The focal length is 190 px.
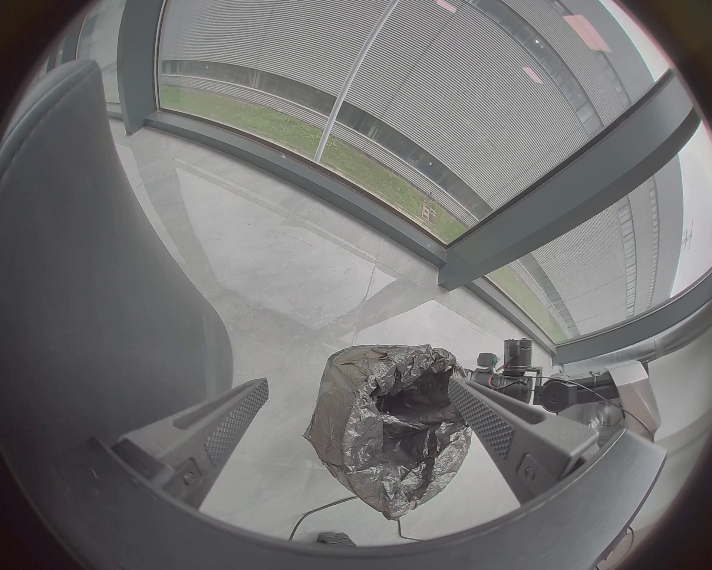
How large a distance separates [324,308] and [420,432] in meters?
0.34

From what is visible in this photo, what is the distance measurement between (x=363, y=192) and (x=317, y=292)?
398 mm

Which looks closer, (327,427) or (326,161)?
(327,427)

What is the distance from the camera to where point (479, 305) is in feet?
2.60

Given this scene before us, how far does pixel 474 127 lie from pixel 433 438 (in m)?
0.68

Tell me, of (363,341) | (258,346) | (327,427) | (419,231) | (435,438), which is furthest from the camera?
(419,231)

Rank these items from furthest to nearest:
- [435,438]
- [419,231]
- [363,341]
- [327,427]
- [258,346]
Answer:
[419,231]
[363,341]
[258,346]
[435,438]
[327,427]

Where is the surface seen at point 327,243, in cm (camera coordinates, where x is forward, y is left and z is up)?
(54.4, 8.4, 12.1)

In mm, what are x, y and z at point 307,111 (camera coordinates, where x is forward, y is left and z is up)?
(424, 140, 504)

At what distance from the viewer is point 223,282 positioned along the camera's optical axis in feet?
1.25

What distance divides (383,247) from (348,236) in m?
0.13

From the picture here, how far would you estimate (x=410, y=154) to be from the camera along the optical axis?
1.567ft

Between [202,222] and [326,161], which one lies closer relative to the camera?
[202,222]

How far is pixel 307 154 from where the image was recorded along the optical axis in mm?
566

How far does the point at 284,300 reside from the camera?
0.43m

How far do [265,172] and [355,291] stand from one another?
1.603 feet

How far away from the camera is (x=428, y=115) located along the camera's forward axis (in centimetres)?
36.0

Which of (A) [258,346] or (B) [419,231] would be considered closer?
(A) [258,346]

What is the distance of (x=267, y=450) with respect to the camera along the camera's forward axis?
29.3cm

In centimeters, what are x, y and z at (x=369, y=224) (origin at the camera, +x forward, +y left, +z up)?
(65.7, -4.8, 21.5)

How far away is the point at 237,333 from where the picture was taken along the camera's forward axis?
366 mm

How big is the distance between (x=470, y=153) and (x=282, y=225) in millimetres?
557

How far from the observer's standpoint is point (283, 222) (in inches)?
19.89
